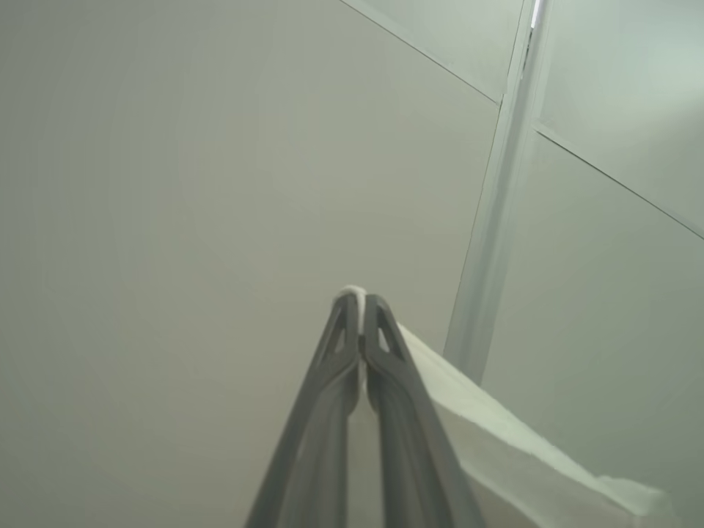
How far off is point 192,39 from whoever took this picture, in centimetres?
roughly 36.6 cm
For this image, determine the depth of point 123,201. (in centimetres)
roughly 33.5 cm
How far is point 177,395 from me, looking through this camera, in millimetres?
roughly 338 mm
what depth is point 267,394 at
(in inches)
roughly 14.5 in
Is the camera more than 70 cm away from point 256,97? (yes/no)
no
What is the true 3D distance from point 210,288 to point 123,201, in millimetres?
roughly 109 mm
